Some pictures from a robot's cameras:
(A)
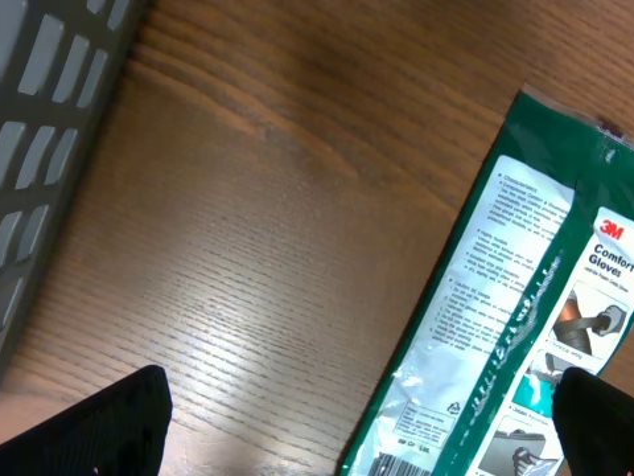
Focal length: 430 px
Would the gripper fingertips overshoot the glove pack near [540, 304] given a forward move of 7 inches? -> Yes.
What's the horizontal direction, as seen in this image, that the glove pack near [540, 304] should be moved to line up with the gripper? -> Left.
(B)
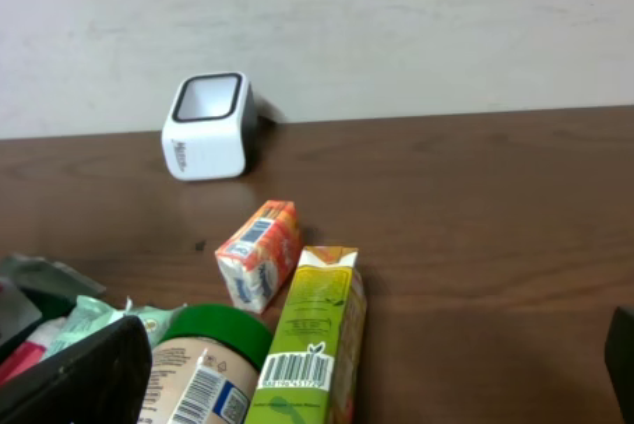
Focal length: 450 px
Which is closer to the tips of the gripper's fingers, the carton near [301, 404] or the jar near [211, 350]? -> The carton.
